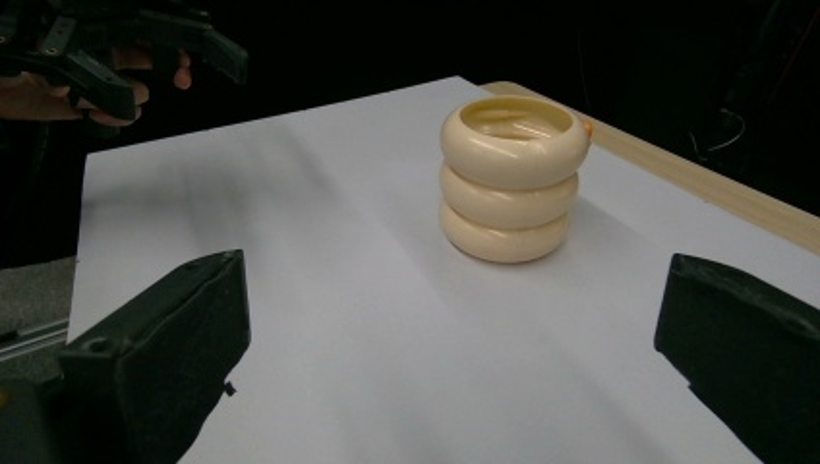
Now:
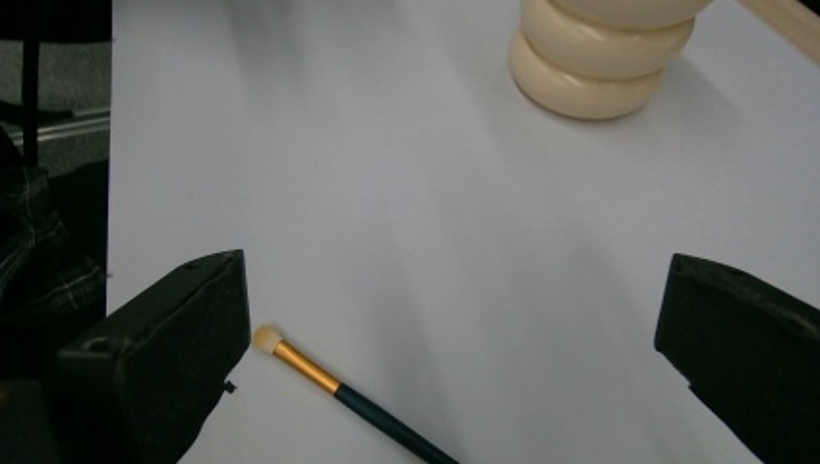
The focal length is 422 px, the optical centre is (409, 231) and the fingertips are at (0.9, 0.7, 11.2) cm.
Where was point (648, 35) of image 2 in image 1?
[546, 190]
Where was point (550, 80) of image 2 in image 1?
[478, 236]
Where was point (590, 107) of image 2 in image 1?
[518, 251]
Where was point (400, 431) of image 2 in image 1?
out of view
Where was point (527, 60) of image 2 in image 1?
[456, 224]
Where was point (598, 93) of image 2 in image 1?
[521, 240]
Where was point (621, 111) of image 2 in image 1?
[545, 250]
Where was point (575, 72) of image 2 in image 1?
[497, 227]
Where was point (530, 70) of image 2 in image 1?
[461, 231]
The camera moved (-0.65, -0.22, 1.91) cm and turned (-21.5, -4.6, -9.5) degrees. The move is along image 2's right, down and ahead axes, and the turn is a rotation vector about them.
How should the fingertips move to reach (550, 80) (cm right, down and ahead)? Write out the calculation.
Match in image 1: (478, 236)
Lens distortion: small
With the camera's turn undone = (478, 236) rotated by (21.5, 4.6, 9.5) degrees = (531, 86)
Parallax in x = 531 - 550 = -19 px
Pixels from centre = 531 - 409 = 122 px
Depth = (focal length * move right - pixels from centre * move ahead) / parallax = (422 * (-0.65) - 122 * 1.91) / (-19) = (-274.3 - 233.02) / (-19) = -507.32 / (-19) = 26.7 cm
Right of the camera ~ 9.0 cm
Down from the camera ~ -9.7 cm
From the fingertips = (right, down, depth) - fingertips = (9.0, -9.7, 26.7) - (0.9, 0.7, 11.2) = (8.1, -10.4, 15.5) cm
Between the fingers? no
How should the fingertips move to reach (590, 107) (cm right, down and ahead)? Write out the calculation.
Match in image 1: (518, 251)
Lens distortion: small, but there's too little parallax to triangulate reliably
Depth by eye ~ 26.5 cm
Right of the camera ~ 11.5 cm
Down from the camera ~ -7.9 cm
From the fingertips = (right, down, depth) - fingertips = (11.5, -7.9, 26.5) - (0.9, 0.7, 11.2) = (10.6, -8.6, 15.3) cm
Between the fingers? no
